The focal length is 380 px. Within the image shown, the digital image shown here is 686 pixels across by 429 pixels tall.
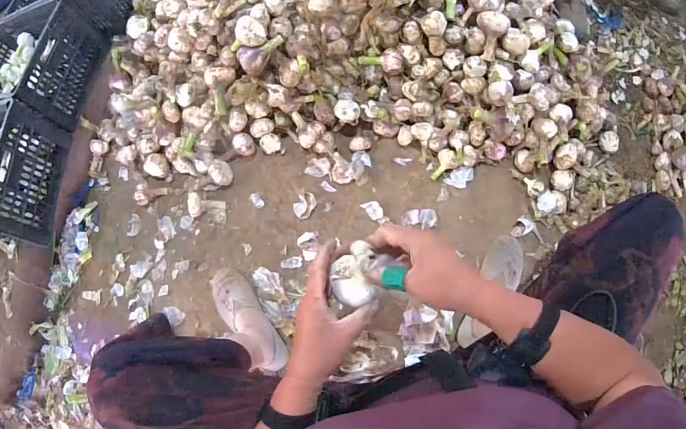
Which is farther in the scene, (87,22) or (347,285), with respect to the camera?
(87,22)

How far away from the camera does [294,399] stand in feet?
1.104

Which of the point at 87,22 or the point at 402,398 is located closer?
the point at 402,398

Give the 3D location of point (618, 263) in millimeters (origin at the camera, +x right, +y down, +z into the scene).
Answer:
(337, 70, 367)

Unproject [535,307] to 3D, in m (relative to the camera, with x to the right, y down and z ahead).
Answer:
(0.178, 0.089, 0.310)

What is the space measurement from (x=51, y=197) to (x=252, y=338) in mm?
599

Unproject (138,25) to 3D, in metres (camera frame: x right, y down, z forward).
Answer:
(-0.498, -0.455, 0.736)

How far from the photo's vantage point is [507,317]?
1.030ft

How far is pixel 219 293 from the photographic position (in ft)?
2.389

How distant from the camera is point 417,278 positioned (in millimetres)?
344

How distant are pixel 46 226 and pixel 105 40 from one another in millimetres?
517

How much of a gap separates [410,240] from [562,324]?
0.174 m

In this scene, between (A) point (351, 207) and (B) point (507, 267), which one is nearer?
(B) point (507, 267)

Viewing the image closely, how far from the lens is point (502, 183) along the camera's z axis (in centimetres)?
77.9

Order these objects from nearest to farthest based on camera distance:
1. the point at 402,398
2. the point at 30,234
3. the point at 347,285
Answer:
the point at 402,398 → the point at 347,285 → the point at 30,234

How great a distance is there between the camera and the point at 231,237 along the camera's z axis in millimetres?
784

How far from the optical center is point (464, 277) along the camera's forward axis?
328 mm

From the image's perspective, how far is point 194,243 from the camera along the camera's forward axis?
0.799 metres

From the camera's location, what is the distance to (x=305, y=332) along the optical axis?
1.172ft

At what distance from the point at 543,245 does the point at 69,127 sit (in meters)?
1.172

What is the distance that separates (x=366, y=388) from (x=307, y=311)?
0.398 feet

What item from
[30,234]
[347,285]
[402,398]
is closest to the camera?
[402,398]

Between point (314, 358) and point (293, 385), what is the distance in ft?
0.117
